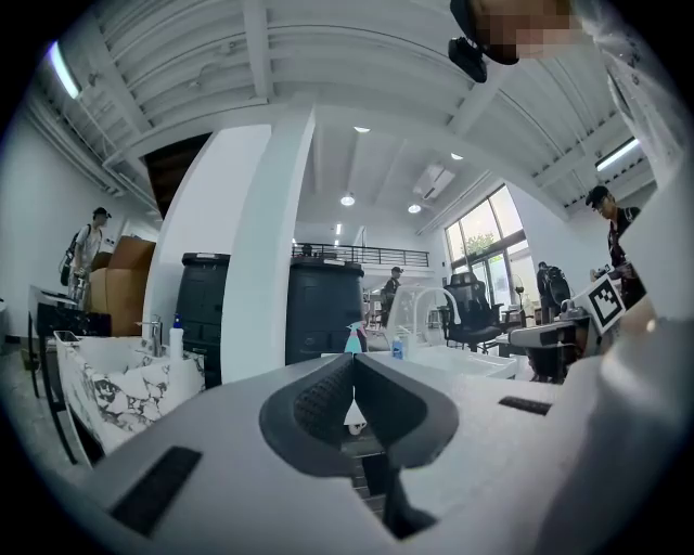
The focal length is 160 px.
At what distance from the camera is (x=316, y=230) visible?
21.749 ft

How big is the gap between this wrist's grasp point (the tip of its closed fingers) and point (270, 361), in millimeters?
595

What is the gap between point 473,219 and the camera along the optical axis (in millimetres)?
5040

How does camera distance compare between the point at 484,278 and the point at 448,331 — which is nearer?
the point at 448,331

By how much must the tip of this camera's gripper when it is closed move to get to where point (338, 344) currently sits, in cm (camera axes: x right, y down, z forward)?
(-6.9, 35.4, 80.4)

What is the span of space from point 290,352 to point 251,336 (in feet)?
1.065

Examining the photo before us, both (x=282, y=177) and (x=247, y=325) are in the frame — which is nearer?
(x=247, y=325)

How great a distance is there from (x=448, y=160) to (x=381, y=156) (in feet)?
7.060

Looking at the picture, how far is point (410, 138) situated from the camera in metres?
3.641

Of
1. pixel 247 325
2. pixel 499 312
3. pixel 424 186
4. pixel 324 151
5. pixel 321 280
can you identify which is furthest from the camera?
pixel 424 186

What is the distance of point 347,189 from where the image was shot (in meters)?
5.821

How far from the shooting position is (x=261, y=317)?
571mm

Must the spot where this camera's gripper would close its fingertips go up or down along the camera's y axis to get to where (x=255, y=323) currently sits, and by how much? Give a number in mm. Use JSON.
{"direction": "down", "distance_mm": 133}

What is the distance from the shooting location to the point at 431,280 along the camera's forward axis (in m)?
6.633

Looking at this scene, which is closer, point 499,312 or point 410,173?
point 499,312

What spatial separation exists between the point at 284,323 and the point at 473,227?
22.305ft

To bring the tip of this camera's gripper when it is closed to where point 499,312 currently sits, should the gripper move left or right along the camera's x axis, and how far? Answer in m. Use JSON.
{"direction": "right", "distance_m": 1.627}

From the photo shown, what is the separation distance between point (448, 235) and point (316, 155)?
6017 millimetres

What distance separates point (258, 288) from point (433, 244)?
7621 mm

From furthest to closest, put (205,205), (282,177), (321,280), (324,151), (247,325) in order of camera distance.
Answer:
(324,151), (205,205), (321,280), (282,177), (247,325)

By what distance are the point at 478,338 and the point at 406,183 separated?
18.502ft

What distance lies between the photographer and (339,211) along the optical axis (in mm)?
6566

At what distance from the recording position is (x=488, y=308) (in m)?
1.516

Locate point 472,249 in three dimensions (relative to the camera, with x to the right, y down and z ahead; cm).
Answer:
(448.5, -91.3, 513.5)

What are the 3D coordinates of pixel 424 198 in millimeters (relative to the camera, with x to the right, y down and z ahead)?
(2775, -2811, 5430)

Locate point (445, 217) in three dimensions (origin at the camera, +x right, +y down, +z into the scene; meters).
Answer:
(3.852, -2.319, 5.853)

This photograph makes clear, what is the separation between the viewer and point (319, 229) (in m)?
6.655
